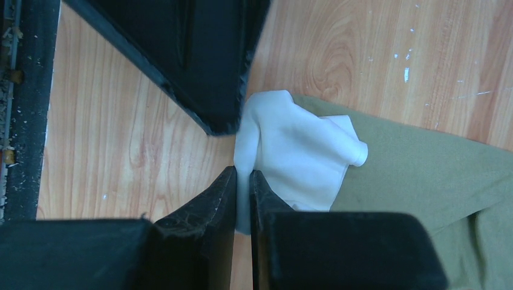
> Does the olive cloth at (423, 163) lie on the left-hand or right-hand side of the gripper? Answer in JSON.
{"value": "right"}
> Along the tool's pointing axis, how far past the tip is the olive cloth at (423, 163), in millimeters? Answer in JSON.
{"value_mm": 14}
